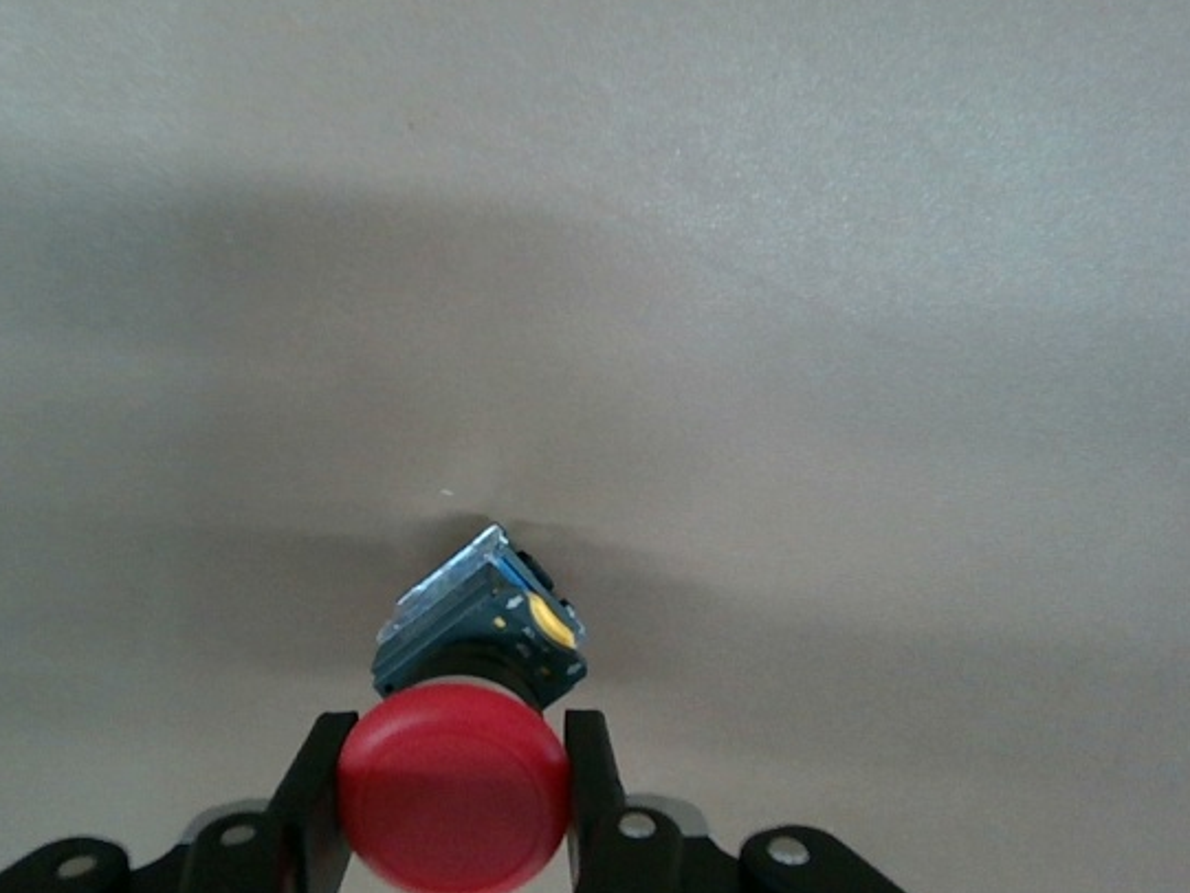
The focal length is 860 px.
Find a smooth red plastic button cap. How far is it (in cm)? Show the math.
Location: (452, 770)
Edges: (339, 792), (568, 792)
Size in pixels = 568 − 339 = 229 px
Actual size ≈ 3.6 cm
Distance from the camera = focal length × actual size / size in pixels = 860 × 3.6 / 229 = 13.5 cm
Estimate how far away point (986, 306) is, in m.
0.192
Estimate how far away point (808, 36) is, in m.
0.178
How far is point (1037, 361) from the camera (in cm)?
19.5
